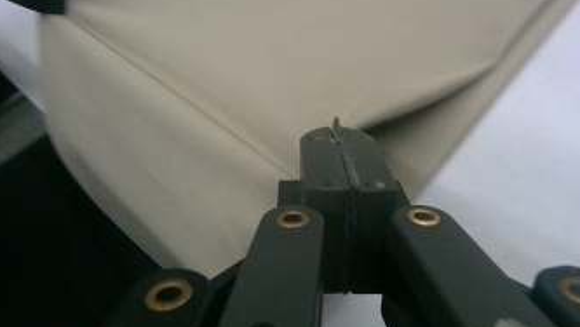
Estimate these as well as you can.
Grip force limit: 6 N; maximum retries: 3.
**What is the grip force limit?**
The grip force limit is 6 N.

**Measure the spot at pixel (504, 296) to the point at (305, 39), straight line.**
It comes to 162 mm.

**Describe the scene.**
A dark gripper with brass-coloured rings at its joints is in front of a piece of beige fabric. The fabric has folds in it and lies over a white surface. A dark area is visible at the lower left.

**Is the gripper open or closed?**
The gripper is closed.

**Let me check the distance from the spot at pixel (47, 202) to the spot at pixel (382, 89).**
I'd say 275 mm.

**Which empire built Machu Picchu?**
Machu Picchu was built by the Inca Empire.

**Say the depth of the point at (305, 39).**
Approximately 191 mm.

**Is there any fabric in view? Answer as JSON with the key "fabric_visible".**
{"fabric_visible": true}

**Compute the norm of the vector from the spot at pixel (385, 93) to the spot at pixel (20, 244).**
Roughly 283 mm in a straight line.

